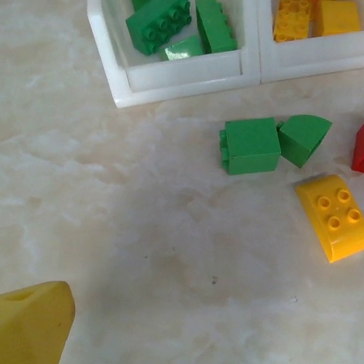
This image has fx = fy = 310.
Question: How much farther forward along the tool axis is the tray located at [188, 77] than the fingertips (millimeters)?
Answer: It's 187 millimeters.

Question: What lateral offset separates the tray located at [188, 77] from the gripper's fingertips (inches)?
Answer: Just about 1.1 inches left.

